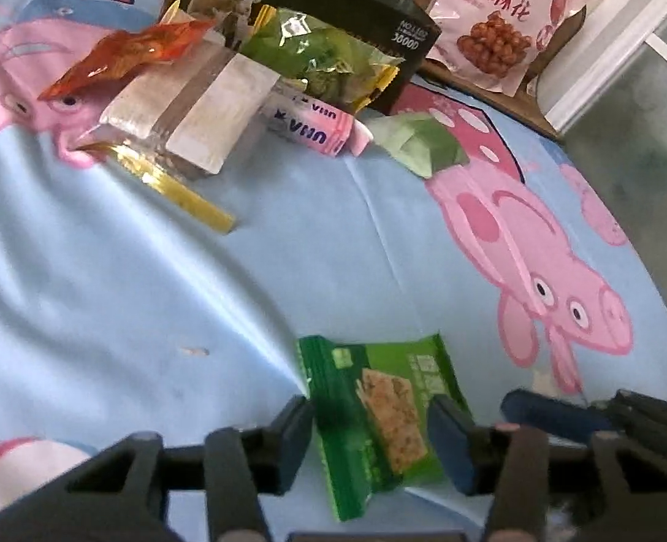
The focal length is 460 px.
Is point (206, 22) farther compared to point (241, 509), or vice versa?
point (206, 22)

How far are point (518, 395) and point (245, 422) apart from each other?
13.1cm

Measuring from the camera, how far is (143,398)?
0.474 feet

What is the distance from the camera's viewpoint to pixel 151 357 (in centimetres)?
15.5

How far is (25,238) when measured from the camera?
152mm

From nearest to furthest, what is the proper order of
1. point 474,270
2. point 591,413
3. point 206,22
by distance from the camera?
point 591,413
point 206,22
point 474,270

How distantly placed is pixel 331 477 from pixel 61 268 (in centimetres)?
12.8

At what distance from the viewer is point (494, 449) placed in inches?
3.82

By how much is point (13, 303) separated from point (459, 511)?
0.638ft

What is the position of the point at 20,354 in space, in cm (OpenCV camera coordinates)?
(-11.0, 2.7, 13.0)

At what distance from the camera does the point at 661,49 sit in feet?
1.71

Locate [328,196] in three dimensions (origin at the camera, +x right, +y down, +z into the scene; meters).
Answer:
(-0.003, -0.042, 0.255)

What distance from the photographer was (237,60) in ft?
0.73

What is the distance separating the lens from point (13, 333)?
0.13m

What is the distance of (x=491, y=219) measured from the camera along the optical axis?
0.33m

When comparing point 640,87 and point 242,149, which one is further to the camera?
point 640,87

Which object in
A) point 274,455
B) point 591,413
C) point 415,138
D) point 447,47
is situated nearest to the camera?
point 274,455

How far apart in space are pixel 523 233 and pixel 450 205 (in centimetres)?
8.3

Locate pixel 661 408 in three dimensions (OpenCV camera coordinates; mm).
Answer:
(163, 67, 178)

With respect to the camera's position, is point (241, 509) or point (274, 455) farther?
point (274, 455)

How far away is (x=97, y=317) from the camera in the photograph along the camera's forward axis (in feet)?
0.50

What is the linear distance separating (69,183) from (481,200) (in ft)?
0.95

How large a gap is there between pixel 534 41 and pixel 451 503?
0.58 m
